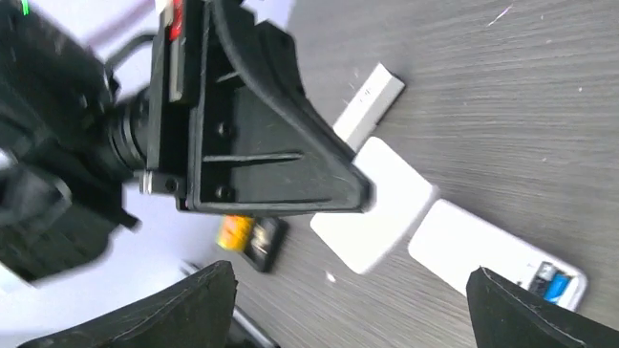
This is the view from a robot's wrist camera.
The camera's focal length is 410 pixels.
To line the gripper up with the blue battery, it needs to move 0.127 m to the right.
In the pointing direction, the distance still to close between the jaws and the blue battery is 0.055 m.
